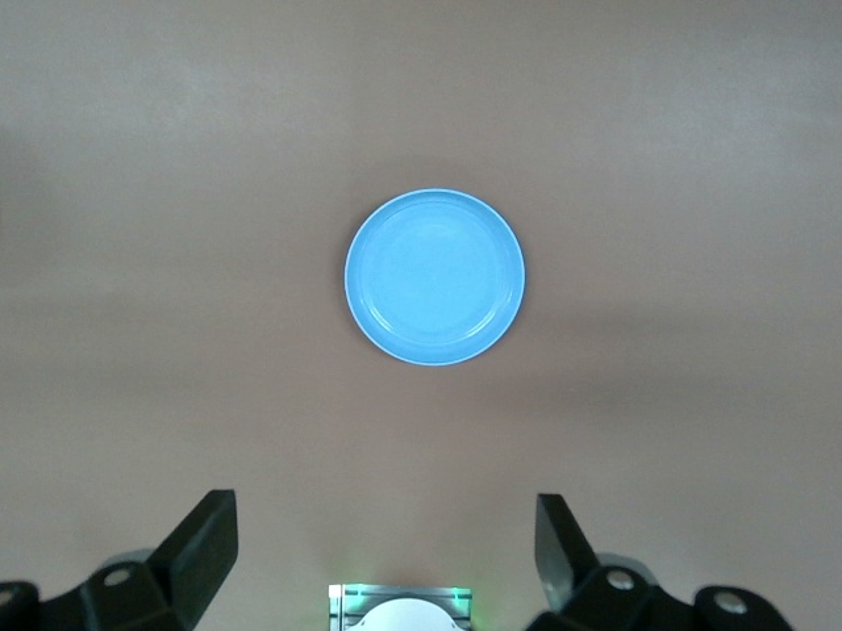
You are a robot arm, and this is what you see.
For the light-blue plate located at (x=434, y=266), what's the left/right correction for the gripper?
right by 27 mm
In the wrist cam view, is the light-blue plate up or down from where the gripper points, and by how much?
up by 69 mm
Along the gripper's pointing direction, would the light-blue plate lie beyond a 200 mm advance? Reply YES or NO.
YES
